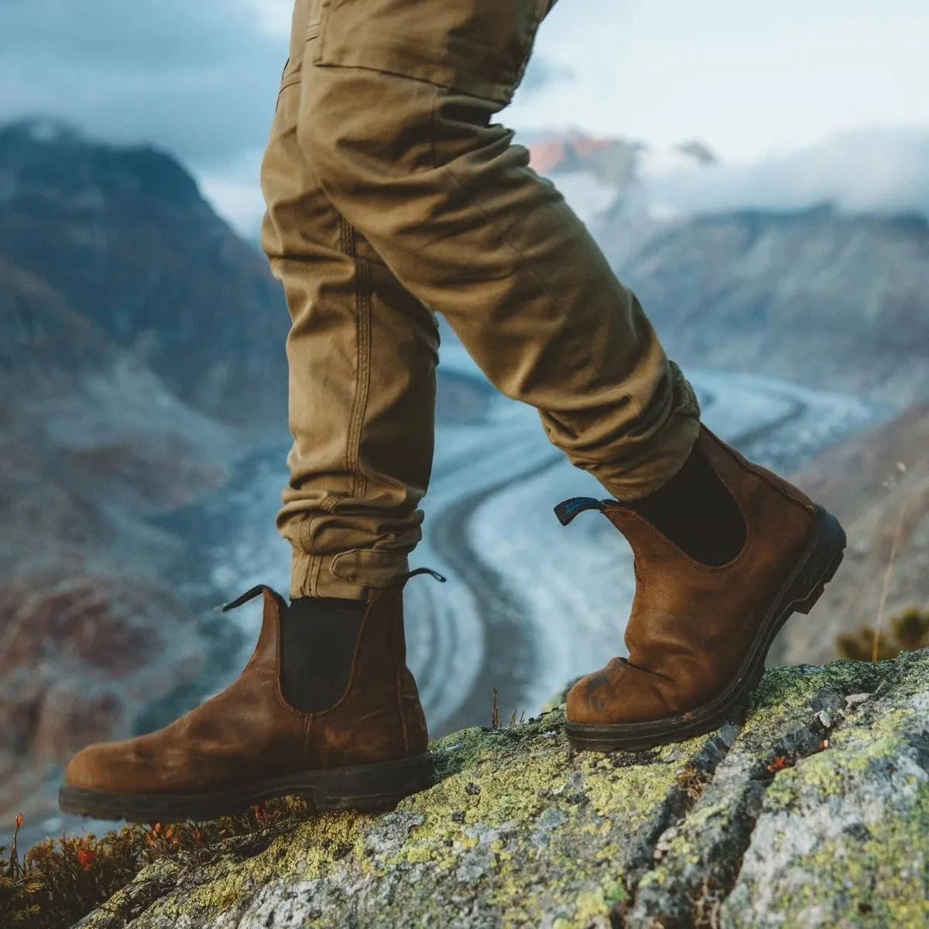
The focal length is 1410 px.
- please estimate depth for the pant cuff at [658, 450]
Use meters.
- 1.093 meters
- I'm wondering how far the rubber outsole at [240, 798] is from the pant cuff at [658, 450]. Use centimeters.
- 45.1 centimeters
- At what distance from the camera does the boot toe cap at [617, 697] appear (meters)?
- 1.143 meters
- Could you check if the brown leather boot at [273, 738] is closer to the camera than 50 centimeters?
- no
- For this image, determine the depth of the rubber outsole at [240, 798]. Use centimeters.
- 117.0 centimeters
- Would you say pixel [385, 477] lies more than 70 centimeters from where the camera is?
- yes
